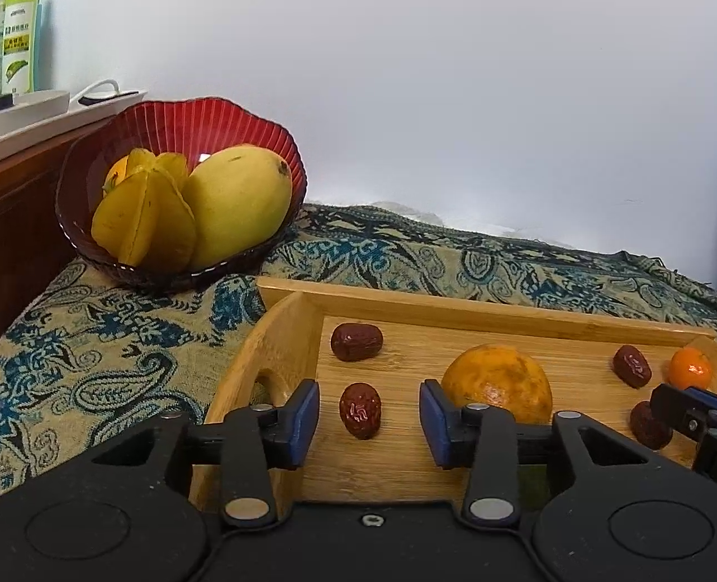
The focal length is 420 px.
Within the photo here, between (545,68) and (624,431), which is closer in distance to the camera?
(624,431)

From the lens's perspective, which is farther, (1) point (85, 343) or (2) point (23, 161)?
(2) point (23, 161)

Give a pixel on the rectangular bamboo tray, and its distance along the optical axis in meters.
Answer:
(486, 313), 0.260 meters

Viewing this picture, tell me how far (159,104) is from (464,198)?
389mm

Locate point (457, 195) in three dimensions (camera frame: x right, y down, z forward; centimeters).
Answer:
(13.0, -12.5, 53.0)

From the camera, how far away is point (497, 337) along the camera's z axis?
26.1 centimetres

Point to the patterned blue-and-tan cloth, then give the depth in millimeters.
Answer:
(95, 338), 234 millimeters

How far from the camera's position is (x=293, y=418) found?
0.11m

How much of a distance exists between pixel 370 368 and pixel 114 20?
569mm

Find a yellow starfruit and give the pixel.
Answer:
[148,220]

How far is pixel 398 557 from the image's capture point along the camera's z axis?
5.1 centimetres

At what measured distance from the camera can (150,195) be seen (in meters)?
0.23

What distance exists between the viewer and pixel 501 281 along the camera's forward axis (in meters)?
0.34

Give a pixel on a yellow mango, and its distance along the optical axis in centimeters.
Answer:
(237,204), 27.7 centimeters

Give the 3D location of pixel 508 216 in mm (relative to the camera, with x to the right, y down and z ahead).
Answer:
(204, -102, 539)

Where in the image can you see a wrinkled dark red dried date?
(360, 410)

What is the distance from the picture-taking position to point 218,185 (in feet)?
0.90

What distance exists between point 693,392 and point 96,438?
0.30 metres

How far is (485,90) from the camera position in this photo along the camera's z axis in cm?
45.9

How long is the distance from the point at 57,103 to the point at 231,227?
0.25 m

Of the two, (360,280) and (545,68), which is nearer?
(360,280)

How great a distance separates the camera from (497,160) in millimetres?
502

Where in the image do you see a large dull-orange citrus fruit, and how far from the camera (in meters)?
(497, 385), 0.160 meters
